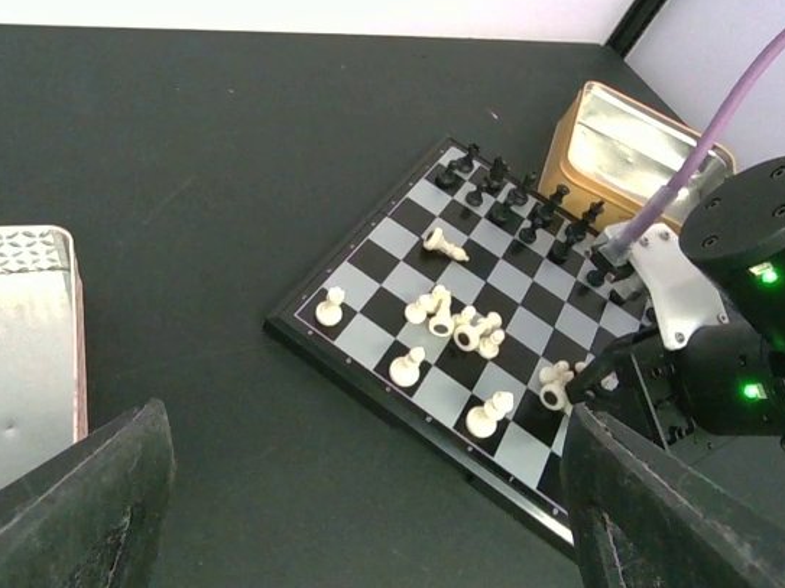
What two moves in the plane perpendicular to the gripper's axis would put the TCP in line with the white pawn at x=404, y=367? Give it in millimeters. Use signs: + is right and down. +20, +162
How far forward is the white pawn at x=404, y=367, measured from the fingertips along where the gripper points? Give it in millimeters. 228
